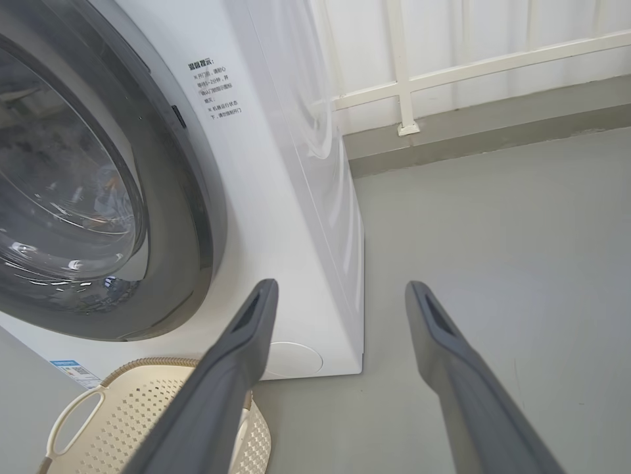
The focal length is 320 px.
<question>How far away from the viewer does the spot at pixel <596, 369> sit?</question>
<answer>0.410 m</answer>
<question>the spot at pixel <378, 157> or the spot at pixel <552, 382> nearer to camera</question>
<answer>the spot at pixel <552, 382></answer>
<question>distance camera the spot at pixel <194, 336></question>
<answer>0.489 m</answer>
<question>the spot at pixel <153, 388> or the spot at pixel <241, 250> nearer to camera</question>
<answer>the spot at pixel <241, 250></answer>
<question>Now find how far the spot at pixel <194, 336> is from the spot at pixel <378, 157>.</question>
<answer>0.732 m</answer>
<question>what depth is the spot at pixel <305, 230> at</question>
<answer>0.345 m</answer>
